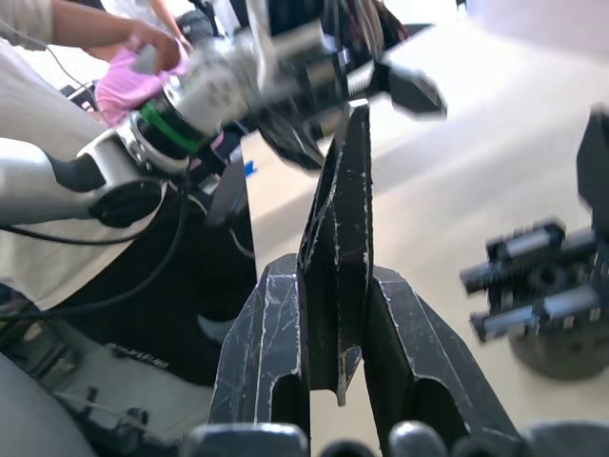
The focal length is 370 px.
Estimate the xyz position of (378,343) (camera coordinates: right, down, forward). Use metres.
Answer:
(0.014, 0.022, 0.071)

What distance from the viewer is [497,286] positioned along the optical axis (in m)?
0.176

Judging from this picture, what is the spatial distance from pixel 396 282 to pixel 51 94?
80.7cm

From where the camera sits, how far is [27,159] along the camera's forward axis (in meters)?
0.286

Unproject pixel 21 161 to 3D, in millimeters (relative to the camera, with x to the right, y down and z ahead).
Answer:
(-220, -49, 282)

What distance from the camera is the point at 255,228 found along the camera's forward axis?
405 mm

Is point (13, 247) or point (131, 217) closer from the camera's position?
point (131, 217)

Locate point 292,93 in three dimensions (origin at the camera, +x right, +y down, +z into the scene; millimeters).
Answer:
(-10, -87, 246)

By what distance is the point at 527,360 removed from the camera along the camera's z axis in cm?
19.6

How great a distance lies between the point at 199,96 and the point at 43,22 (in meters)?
0.600

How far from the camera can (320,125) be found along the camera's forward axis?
9.10 inches

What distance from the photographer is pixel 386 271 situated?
81 mm

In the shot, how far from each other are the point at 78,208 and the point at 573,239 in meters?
0.355

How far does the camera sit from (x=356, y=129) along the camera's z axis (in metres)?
0.079

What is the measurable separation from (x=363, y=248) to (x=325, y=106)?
0.574 ft

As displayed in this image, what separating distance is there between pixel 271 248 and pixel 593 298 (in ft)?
0.873

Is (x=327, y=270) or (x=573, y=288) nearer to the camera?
(x=327, y=270)

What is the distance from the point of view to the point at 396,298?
7.2 cm

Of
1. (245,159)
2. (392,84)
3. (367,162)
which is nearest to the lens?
(367,162)

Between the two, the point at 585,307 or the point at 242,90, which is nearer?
the point at 585,307

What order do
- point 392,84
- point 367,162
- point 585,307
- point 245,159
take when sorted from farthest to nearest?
point 245,159 → point 392,84 → point 585,307 → point 367,162

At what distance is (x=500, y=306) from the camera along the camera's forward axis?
0.175m
